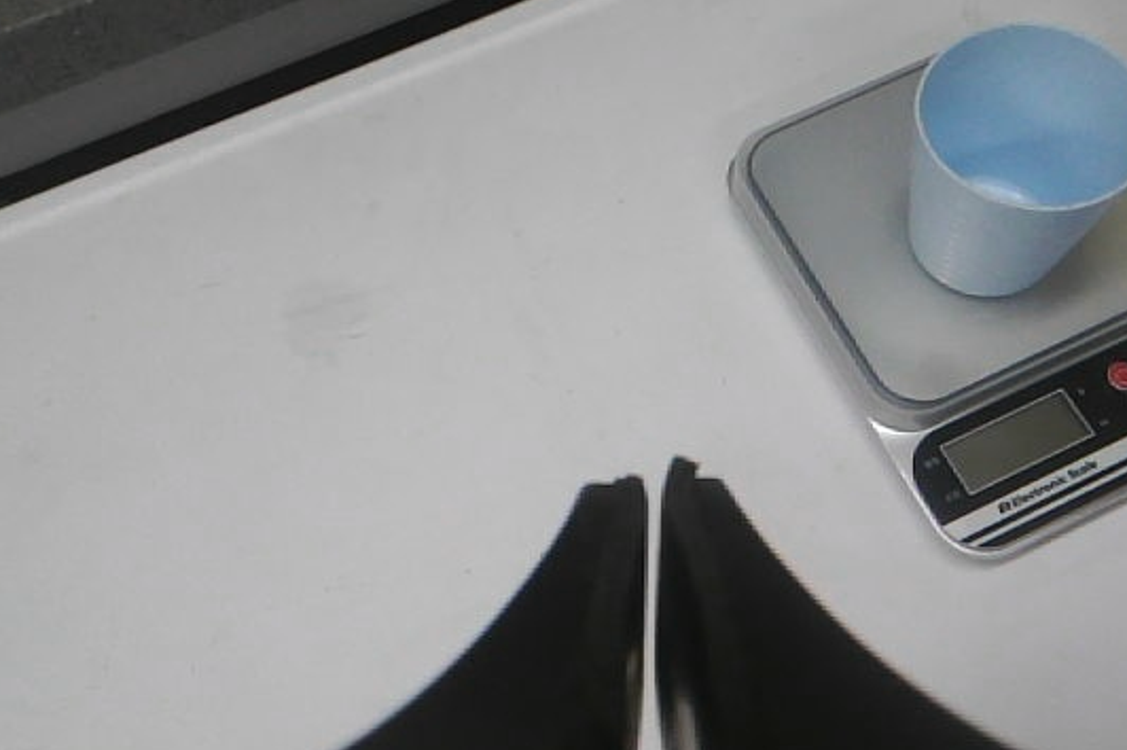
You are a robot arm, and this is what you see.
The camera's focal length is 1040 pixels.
(1) In the displayed image, does the scale seen at (1022, 409) lie down or up relative to the cup?
Solution: Down.
(2) For grasp planning: is the width of the cup less than 60 millimeters? Return a boolean.
Solution: False
(3) Tell me: right or left, which way does the scale seen at (1022, 409) have to move to be centred across the width of the photo?
Solution: Left.
(4) Picture the camera frozen in place: which way must the cup move to reach the horizontal centre of the image?
Solution: Left.
